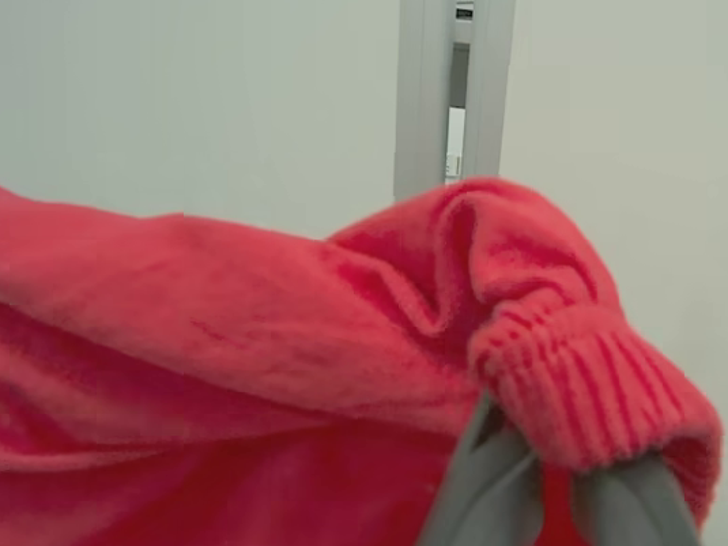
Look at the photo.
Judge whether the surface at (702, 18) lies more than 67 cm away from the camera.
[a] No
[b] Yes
[a]

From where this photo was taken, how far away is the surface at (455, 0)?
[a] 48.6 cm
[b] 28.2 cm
[a]

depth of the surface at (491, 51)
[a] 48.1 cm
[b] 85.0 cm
[a]

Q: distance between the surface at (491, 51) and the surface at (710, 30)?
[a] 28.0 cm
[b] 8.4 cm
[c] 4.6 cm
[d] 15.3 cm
[d]

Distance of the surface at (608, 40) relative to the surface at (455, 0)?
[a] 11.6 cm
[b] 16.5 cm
[a]

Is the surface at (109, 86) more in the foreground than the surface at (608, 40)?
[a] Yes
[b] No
[b]

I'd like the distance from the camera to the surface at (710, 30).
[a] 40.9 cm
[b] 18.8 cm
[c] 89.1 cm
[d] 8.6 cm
[a]

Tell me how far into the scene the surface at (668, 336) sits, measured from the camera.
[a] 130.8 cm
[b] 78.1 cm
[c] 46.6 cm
[c]

